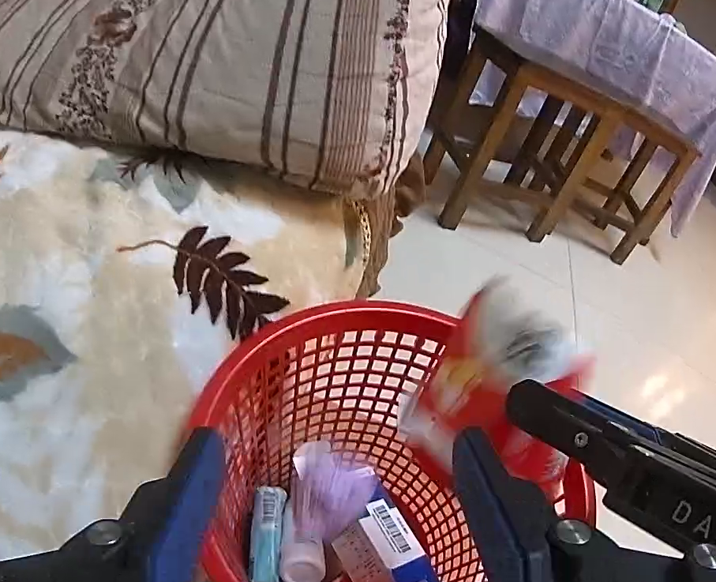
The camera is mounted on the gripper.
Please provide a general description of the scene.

A gripper is positioned over a red plastic basket beside a bed, with a blurred, mostly red packet near its jaws. The bed has a leaf-patterned cover and a pillow on it. In the background, wooden furniture and a pale purple cloth can be seen on a light tiled floor.

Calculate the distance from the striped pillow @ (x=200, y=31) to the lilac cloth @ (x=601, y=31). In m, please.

1.437

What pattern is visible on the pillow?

The pillow has dark stripes on a pale background, along with bands of floral decoration.

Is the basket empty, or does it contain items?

The basket contains several items.

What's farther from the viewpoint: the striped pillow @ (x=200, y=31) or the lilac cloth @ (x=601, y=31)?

lilac cloth

